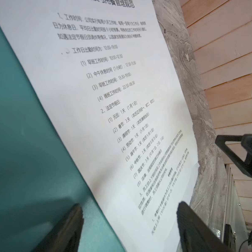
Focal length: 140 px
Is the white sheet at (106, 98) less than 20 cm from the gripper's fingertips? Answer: Yes
